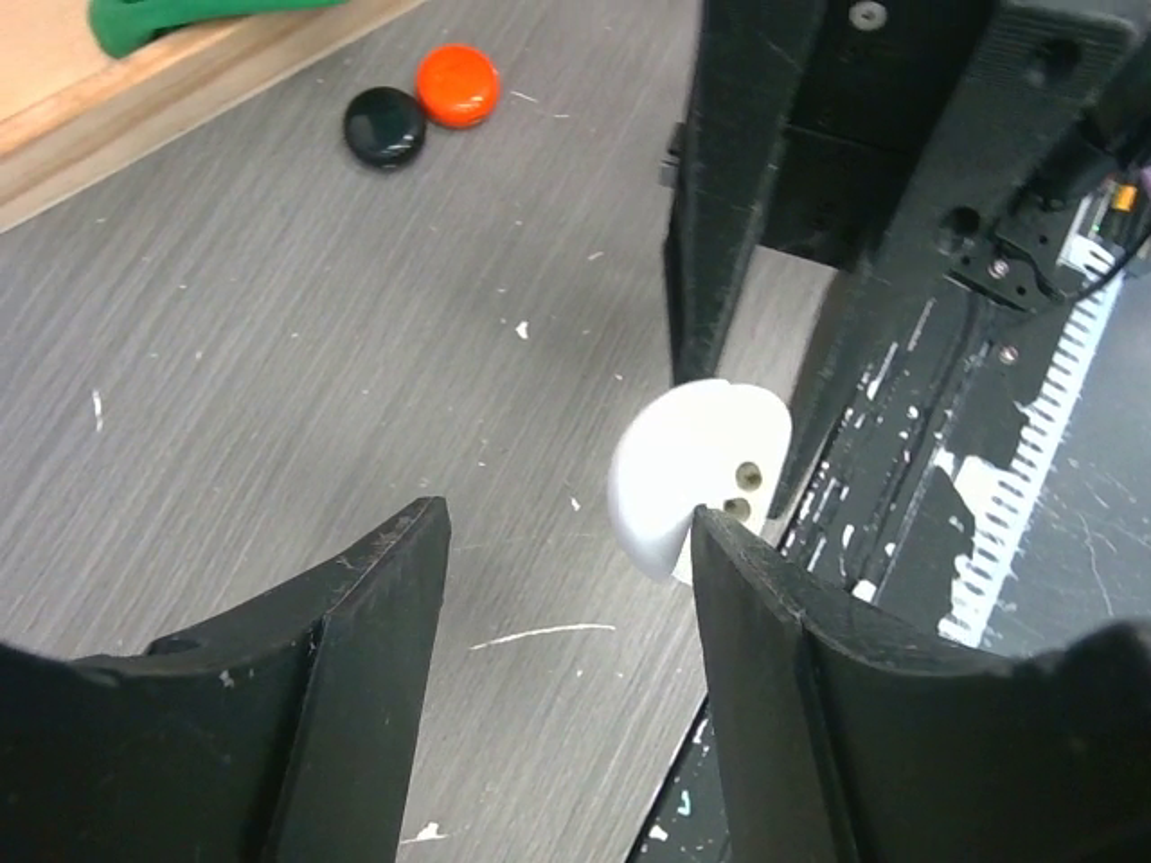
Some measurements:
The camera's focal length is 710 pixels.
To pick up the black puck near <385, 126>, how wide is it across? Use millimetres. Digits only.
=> 49
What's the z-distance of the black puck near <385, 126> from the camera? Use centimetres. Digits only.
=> 41.0
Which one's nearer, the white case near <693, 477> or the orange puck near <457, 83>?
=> white case
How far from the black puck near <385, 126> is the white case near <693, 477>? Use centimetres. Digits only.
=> 34.7
